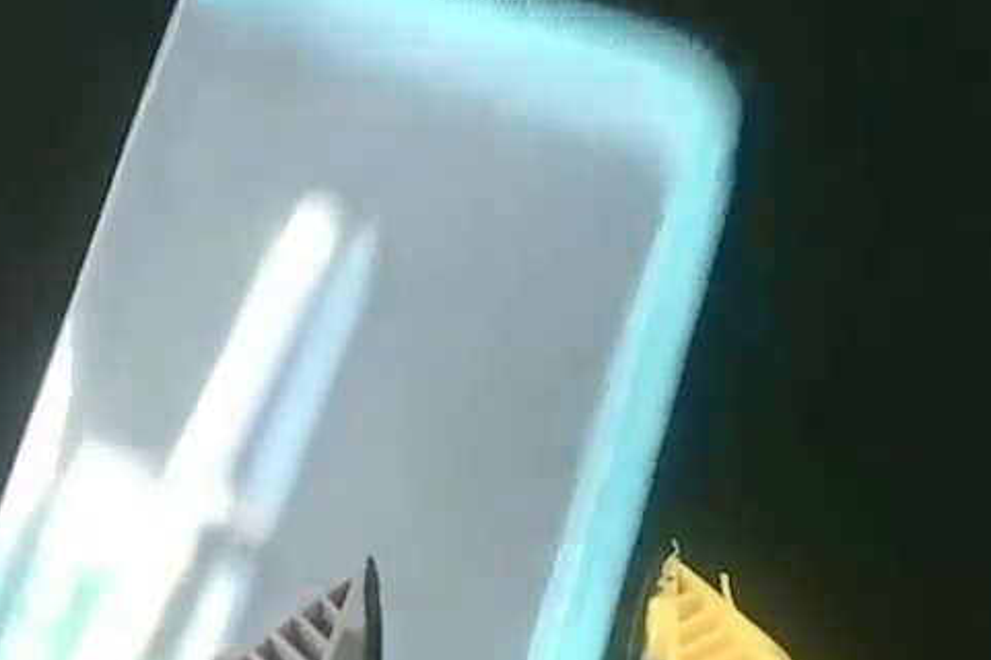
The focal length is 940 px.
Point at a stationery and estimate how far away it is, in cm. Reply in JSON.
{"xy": [258, 378], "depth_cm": 22.9}
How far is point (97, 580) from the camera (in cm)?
21.9
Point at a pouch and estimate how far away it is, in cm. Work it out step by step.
Location: (658, 378)
Edges: (40, 389), (628, 550)
Span in the image = sqrt((628 - 40)**2 + (550 - 389)**2) = 610 px
Real span ~ 14.8 cm
Depth = focal length * real span / span in the image = 940 * 14.8 / 610 = 22.8 cm
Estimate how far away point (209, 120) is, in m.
0.243
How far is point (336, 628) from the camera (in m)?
0.117
